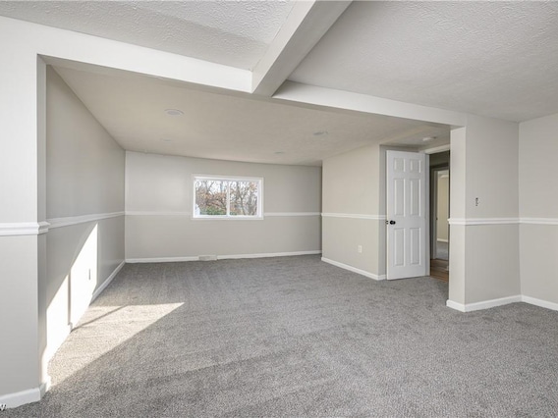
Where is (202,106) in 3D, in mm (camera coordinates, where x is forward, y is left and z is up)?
(2568, 771, 1031)

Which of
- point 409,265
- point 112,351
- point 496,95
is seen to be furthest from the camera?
point 409,265

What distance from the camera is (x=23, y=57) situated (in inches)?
54.8

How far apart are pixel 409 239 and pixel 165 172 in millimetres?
4619

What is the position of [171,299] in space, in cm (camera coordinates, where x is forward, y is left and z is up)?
(305, 130, -109)

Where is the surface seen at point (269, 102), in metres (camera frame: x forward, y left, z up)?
(2.25, 0.09, 0.93)

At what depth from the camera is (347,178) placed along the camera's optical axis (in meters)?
4.93

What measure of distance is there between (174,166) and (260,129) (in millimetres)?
2633

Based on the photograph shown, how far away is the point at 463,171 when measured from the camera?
294 centimetres

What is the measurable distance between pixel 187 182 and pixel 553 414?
17.4 feet

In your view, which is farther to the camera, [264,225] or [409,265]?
[264,225]

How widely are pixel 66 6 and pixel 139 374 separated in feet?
7.22

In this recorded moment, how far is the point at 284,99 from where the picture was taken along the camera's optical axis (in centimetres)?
210

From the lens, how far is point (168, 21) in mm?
1413

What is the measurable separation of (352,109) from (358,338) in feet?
6.54

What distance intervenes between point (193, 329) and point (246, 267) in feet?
8.09

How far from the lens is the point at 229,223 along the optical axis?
221 inches

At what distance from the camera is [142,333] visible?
2.23 m

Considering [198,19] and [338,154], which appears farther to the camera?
[338,154]

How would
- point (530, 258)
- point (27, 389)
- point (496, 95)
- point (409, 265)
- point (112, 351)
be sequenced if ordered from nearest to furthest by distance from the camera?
point (27, 389) → point (112, 351) → point (496, 95) → point (530, 258) → point (409, 265)

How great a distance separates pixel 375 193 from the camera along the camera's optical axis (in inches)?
166

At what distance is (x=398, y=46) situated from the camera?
5.45ft

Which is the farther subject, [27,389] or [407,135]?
[407,135]
